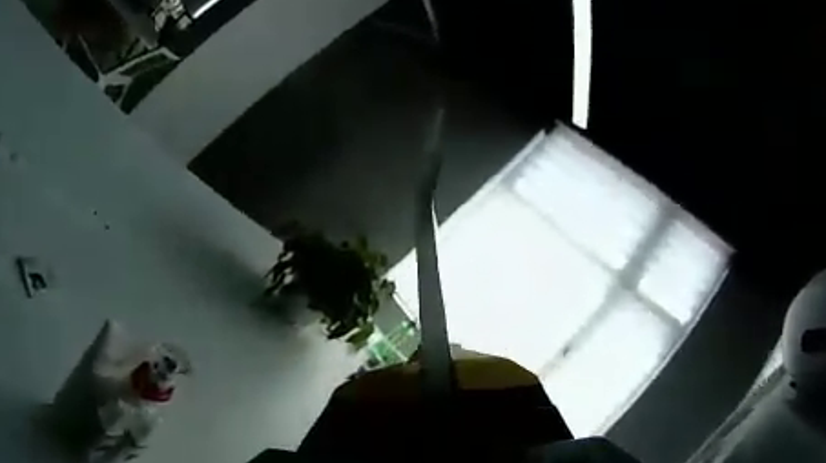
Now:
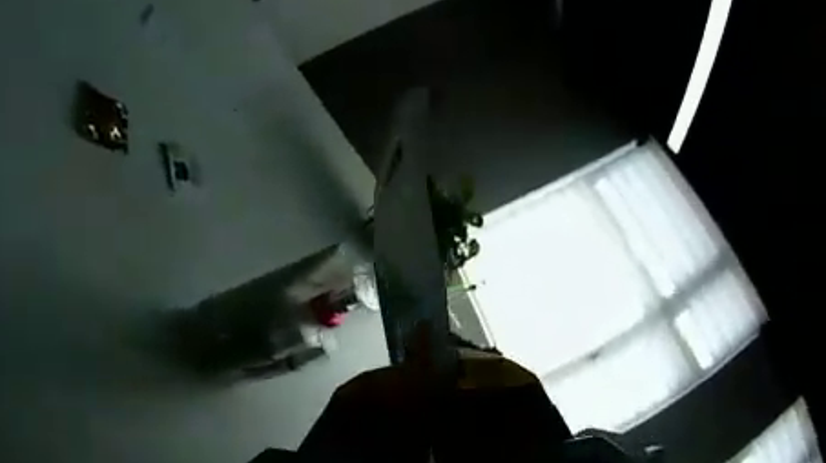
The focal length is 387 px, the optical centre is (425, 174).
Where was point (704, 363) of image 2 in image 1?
[683, 318]
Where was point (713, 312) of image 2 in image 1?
[675, 267]
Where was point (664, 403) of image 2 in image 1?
[655, 371]
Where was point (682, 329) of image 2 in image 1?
[648, 293]
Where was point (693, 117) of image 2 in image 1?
[590, 89]
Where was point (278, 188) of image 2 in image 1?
[150, 280]
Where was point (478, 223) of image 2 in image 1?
[384, 262]
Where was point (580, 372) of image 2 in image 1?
[558, 370]
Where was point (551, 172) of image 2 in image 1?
[467, 187]
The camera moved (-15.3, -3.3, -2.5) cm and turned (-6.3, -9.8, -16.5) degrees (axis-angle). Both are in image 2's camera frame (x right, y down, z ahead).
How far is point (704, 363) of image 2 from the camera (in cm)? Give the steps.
Match in image 1: (683, 318)
Lens distortion: too large to triangulate
Depth ~ 174.4 cm
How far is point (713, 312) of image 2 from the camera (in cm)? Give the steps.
Match in image 1: (675, 267)
Lens distortion: too large to triangulate
Depth ~ 189.2 cm
